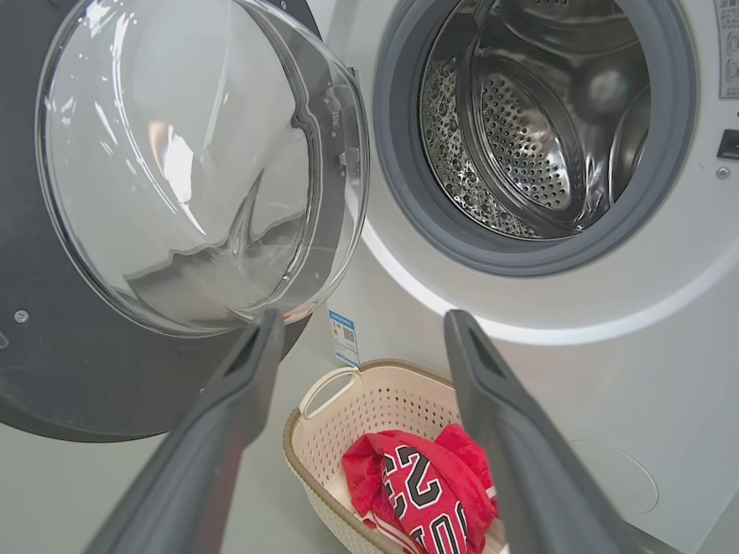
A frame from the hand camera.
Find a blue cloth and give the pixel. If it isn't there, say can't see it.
can't see it
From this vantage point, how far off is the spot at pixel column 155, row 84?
0.229 m
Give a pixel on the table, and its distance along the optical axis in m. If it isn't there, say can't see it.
can't see it
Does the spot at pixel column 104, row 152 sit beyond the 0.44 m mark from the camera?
no
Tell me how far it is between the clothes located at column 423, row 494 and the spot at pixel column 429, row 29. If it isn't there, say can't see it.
0.496 m
